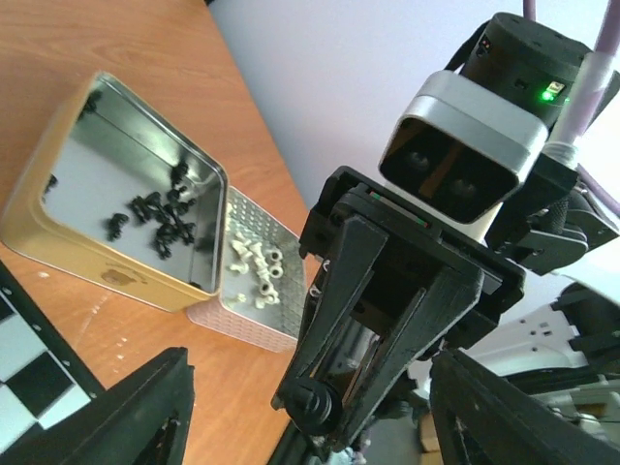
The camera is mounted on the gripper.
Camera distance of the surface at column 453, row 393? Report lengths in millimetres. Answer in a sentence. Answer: The camera sees the surface at column 453, row 393 at a depth of 85 millimetres.
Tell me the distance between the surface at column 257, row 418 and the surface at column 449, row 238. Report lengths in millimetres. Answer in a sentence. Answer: From the surface at column 257, row 418 to the surface at column 449, row 238 it is 363 millimetres.
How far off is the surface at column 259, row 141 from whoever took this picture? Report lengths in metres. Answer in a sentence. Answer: From where the picture was taken, the surface at column 259, row 141 is about 0.713 metres away.
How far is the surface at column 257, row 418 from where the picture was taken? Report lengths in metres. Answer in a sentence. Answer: The distance between the lens and the surface at column 257, row 418 is 0.439 metres.
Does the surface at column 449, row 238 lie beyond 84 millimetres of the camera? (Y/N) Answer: Y
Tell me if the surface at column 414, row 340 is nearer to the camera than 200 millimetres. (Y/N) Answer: Y
